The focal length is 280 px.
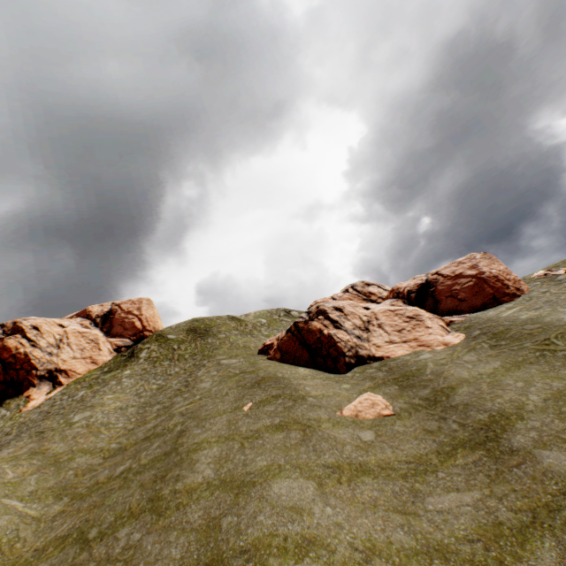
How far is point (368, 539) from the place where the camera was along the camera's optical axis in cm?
820

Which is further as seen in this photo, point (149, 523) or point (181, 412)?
point (181, 412)

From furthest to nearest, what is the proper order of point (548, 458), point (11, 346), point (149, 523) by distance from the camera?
point (11, 346) → point (149, 523) → point (548, 458)

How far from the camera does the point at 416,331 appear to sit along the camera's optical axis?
75.4ft

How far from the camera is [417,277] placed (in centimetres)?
3023

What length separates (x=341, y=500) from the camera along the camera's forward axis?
9625 mm

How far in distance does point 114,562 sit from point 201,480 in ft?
11.4

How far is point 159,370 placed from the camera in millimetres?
32656

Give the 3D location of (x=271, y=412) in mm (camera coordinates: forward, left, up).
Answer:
(16438, 693, -7525)

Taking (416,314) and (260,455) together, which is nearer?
(260,455)

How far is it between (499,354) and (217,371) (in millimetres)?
22386

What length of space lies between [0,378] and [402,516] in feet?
146

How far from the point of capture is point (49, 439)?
65.4ft

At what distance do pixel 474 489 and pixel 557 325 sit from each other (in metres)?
12.3

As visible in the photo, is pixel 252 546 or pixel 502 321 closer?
pixel 252 546

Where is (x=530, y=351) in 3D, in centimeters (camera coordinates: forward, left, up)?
(1495, -1305, -362)

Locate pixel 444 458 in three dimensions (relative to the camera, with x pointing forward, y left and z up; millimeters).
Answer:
(10773, -6144, -6683)

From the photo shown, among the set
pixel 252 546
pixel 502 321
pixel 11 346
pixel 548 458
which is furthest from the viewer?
pixel 11 346

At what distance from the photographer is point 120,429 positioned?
20.8 meters

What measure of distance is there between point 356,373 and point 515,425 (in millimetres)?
10781

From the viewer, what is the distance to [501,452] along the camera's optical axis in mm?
9891

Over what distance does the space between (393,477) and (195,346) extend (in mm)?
30765

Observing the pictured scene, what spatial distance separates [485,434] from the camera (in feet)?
35.6
